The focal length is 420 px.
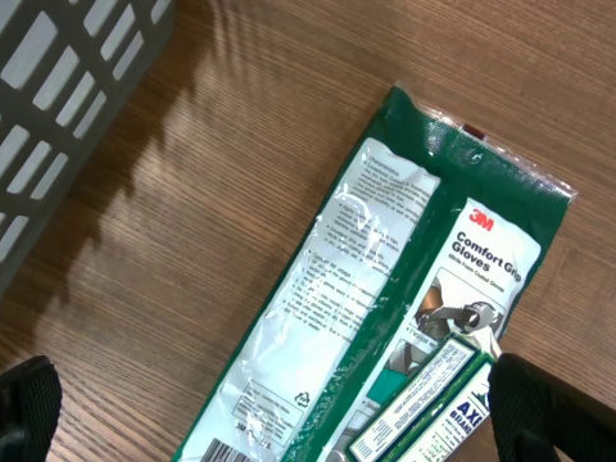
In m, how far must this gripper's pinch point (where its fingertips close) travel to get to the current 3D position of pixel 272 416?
0.151

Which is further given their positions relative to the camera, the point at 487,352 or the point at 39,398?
the point at 487,352

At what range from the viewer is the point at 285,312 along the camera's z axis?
23.6cm

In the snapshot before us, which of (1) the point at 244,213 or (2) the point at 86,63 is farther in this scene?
(1) the point at 244,213

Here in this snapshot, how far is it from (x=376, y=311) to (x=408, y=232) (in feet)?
0.162

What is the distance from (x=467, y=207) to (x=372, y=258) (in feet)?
0.218

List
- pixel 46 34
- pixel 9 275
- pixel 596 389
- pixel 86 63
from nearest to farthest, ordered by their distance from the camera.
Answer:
pixel 46 34 < pixel 86 63 < pixel 9 275 < pixel 596 389

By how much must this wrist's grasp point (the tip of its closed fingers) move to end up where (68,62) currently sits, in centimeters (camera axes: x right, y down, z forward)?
(-8.7, -10.1, 6.3)

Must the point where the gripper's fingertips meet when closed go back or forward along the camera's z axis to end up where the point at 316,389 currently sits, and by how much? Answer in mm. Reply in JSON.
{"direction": "forward", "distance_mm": 137}

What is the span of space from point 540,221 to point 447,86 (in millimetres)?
105

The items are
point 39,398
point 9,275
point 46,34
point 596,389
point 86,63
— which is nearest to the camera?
point 39,398

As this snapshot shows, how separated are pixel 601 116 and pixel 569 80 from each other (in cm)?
3.2

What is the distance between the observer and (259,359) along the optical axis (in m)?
0.231

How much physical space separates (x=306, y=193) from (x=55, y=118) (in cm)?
14.3

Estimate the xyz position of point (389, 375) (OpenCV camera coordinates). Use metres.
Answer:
(0.045, 0.081, 0.236)

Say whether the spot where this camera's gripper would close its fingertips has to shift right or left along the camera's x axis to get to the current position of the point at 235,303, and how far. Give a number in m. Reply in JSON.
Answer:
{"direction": "left", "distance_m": 0.036}

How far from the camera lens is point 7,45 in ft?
0.403

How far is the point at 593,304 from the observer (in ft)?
0.905

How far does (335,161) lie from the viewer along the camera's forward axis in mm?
266

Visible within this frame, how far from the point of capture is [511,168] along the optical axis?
0.276m

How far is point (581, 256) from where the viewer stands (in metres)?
0.278

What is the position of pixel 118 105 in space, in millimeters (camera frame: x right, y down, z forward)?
(-109, -72, 232)

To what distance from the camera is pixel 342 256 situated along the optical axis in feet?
0.798

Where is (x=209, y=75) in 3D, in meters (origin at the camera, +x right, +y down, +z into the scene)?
(-0.063, -0.100, 0.262)

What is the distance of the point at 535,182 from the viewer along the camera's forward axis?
10.90 inches

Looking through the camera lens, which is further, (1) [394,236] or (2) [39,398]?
(1) [394,236]

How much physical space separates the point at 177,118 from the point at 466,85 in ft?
0.621
